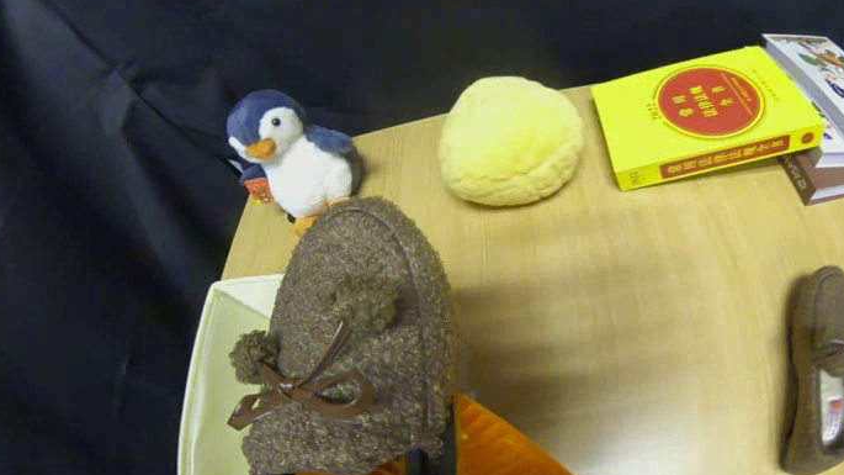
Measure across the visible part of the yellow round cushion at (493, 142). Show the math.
Physical span ≈ 16.5 cm
Edge pixels: (438, 142), (585, 142)
Span in the image = 585 − 438 = 147 px
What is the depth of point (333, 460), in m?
0.094
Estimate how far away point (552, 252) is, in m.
0.432
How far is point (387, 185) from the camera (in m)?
0.593
